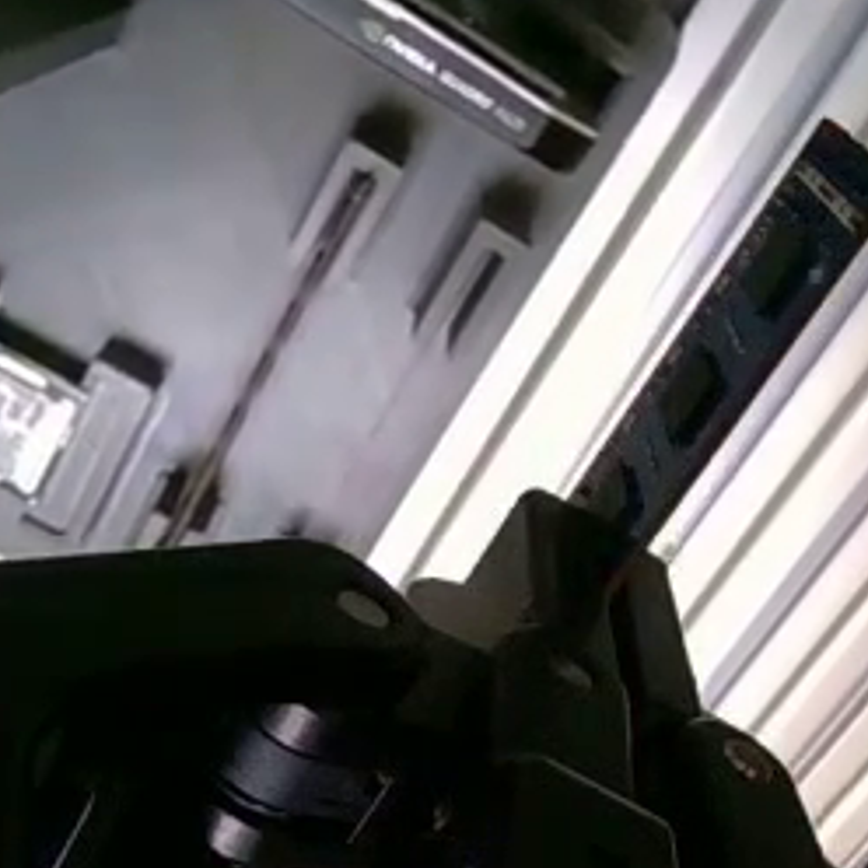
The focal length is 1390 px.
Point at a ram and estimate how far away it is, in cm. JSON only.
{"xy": [747, 330], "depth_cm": 14.6}
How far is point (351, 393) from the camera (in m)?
0.371
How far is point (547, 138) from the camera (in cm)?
27.6
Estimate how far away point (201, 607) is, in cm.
10.0
